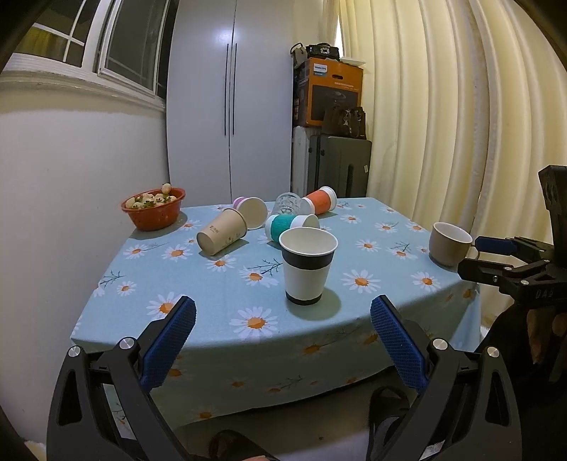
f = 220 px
is the black-banded paper cup at pixel (306, 281) closer to the camera than the kraft paper cup at pixel (227, 228) or farther? one word please Closer.
Is the black-banded paper cup at pixel (306, 281) narrow enough to be grasped by fingers that can open only to 3 centimeters? No.
Relative to the black-banded paper cup at pixel (306, 281), is the red bowl at pixel (154, 218) farther from or closer to the camera? Farther.
The black-banded paper cup at pixel (306, 281) is fixed in place; which horizontal direction should the red bowl at pixel (154, 218) be shifted to reach it? Right.
Looking at this image, is the kraft paper cup at pixel (227, 228) too wide for a gripper whose fingers open to 3 centimeters? Yes.
